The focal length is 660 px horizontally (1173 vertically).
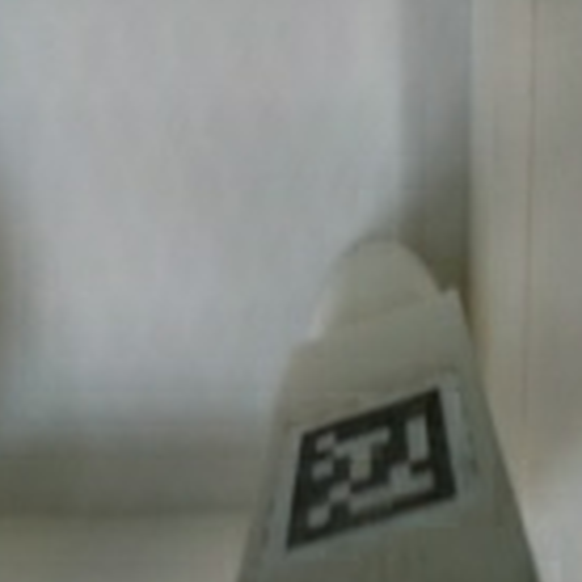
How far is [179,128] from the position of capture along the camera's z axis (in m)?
0.143

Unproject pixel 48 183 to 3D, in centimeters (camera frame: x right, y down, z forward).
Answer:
(-5.0, -1.3, 14.7)

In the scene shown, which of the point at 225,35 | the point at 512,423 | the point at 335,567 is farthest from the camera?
the point at 225,35

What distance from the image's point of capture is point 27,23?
0.470ft

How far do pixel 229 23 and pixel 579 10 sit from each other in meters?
0.068

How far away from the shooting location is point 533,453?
120 mm

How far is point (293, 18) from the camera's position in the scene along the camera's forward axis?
13.8 centimetres

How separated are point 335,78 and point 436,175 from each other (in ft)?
0.080

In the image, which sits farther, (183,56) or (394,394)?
(183,56)

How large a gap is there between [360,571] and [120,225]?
9.1cm

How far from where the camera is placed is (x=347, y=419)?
0.310 feet

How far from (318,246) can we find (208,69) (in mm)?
31

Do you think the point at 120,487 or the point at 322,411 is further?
the point at 120,487

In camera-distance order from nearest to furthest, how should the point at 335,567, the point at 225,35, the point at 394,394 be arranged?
the point at 335,567 < the point at 394,394 < the point at 225,35

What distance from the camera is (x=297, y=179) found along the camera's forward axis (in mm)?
142

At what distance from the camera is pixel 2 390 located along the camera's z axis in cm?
15.5

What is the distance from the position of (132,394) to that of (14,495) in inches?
1.20

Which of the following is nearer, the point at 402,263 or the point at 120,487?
the point at 402,263

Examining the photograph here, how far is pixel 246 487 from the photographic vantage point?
6.00 inches

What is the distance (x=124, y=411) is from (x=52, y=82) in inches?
1.64

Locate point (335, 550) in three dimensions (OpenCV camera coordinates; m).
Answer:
(0.005, 0.017, 0.075)

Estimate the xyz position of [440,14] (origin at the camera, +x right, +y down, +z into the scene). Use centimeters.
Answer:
(3.1, -3.2, 13.5)

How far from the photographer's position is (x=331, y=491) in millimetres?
83
